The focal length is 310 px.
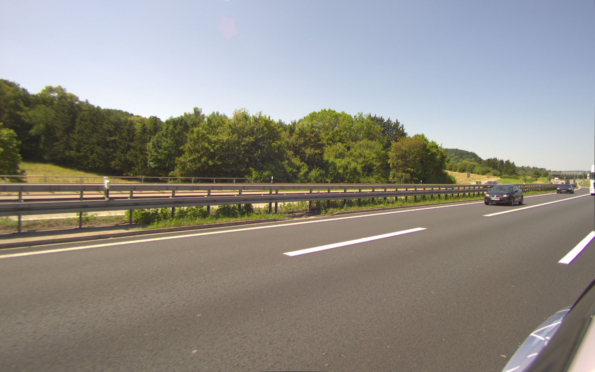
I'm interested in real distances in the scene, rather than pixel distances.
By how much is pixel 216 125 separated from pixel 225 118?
149cm

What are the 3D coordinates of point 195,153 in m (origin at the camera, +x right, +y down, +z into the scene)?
(-11.09, -3.08, 34.68)

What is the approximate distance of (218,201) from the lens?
37.5 feet

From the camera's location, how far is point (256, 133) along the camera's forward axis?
34922 millimetres

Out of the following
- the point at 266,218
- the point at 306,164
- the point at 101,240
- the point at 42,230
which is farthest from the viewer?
the point at 306,164

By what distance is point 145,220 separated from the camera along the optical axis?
1013 centimetres

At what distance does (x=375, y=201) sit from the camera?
60.4ft

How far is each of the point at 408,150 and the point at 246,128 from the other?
34083 millimetres

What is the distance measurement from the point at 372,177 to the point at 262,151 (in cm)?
1994

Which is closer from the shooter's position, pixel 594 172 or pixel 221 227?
pixel 221 227

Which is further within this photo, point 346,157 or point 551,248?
point 346,157

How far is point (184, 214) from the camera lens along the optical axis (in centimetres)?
1087

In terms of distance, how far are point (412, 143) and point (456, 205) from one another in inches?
1535

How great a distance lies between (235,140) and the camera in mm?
34209

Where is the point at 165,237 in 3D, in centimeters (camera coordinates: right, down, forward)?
(-350, 144, 844)

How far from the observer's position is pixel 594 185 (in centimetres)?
4021

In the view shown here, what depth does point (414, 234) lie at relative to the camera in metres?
8.80

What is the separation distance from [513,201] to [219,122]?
29353mm

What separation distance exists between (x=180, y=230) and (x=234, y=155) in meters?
26.5

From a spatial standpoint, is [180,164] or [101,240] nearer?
[101,240]

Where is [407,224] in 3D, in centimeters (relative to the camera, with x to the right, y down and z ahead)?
(399, 143, 1078)

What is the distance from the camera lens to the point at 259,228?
9.91m

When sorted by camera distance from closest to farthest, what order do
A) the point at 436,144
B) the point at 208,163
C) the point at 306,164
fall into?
the point at 208,163 < the point at 306,164 < the point at 436,144
